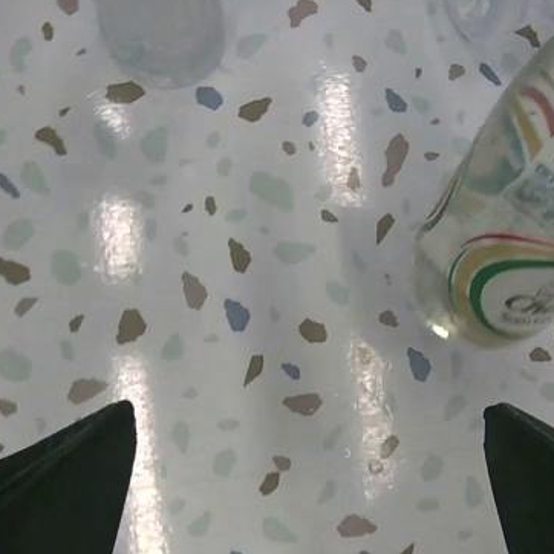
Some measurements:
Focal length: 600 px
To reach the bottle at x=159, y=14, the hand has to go left.
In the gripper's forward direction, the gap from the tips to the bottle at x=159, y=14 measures 19.9 cm.
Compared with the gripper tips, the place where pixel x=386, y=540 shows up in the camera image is lower.
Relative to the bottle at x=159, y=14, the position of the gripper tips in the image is lower.
